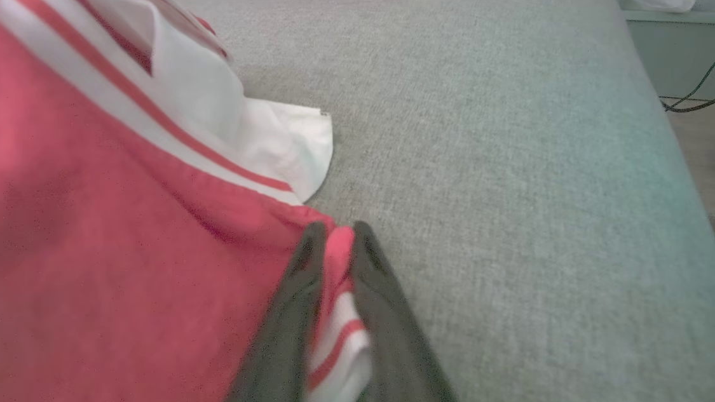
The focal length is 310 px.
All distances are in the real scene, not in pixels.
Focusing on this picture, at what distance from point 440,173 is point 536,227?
38 millimetres

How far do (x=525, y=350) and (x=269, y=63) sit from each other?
0.578 feet

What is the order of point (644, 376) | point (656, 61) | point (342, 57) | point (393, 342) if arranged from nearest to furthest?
point (393, 342) < point (644, 376) < point (342, 57) < point (656, 61)

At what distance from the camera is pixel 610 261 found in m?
0.10

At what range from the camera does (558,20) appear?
20.7cm

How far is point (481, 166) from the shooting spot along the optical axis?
126 millimetres

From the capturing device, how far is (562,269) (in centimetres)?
10.2

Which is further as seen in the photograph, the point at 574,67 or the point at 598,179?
the point at 574,67

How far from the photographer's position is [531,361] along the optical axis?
0.09 meters

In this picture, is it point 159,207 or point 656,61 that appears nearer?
point 159,207

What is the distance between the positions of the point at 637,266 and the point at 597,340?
0.03 metres

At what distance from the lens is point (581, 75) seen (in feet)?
0.56

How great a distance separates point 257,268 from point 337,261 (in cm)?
2.5

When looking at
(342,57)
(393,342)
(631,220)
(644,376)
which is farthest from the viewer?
(342,57)

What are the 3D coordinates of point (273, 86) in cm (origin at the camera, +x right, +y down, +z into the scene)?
(-4.3, -5.9, 15.8)

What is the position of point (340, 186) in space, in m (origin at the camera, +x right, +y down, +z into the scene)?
(-0.006, -0.006, 0.118)

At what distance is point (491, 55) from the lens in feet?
0.57

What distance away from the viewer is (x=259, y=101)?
12.7 cm

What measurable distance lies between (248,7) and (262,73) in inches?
4.30

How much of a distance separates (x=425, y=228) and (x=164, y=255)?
80 mm

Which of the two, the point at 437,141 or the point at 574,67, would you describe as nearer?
the point at 437,141

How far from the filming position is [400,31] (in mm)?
189

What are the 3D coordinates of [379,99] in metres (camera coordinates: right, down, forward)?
(0.010, -0.048, 0.149)
